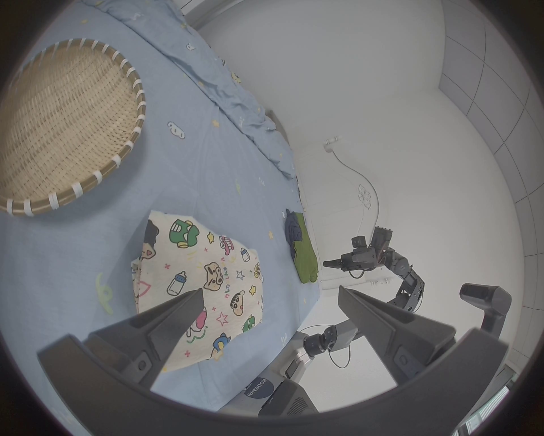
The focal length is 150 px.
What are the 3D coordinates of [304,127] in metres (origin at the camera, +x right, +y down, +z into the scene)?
(0.397, -1.118, 1.622)

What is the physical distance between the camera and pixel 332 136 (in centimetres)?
137.9

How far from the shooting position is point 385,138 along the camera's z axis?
109.9 cm

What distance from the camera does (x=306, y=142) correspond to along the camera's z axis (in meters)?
1.530

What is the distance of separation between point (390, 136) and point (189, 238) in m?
1.761

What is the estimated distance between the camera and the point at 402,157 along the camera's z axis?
1000 mm

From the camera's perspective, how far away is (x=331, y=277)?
109.6cm

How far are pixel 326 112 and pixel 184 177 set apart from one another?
191.8 centimetres

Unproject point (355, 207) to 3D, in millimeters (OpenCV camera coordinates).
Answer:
(695, -92, 1128)

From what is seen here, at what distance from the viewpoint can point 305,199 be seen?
1.343 metres

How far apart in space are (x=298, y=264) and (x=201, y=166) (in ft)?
2.017

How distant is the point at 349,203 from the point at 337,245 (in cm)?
37.7

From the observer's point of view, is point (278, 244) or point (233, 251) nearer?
point (233, 251)

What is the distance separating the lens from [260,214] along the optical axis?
0.551 m

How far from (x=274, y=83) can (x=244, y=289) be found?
1.765 meters

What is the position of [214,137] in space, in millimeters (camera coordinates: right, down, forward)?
(-180, -255, 410)

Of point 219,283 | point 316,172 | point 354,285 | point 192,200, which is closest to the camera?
point 219,283

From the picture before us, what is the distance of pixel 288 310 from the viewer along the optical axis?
530 millimetres

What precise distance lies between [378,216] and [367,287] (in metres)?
0.564

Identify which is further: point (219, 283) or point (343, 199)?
point (343, 199)

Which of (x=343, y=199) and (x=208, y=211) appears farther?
(x=343, y=199)

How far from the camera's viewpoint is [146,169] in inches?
7.89

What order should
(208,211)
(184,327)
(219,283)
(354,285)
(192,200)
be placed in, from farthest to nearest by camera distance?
1. (354,285)
2. (208,211)
3. (192,200)
4. (219,283)
5. (184,327)
